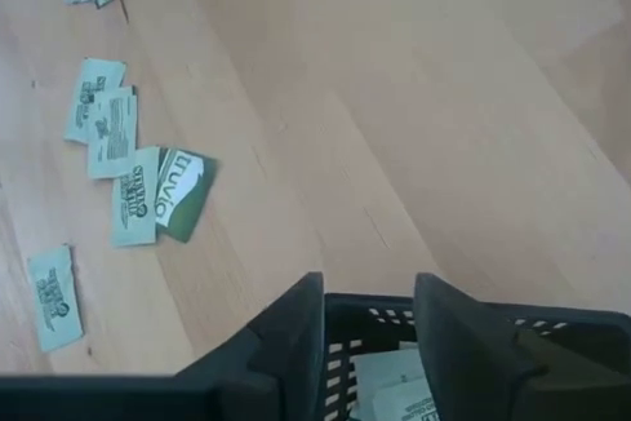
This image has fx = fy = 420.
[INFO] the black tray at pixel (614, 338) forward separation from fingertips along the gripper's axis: 2.4 cm.
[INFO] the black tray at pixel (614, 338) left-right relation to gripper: Right.
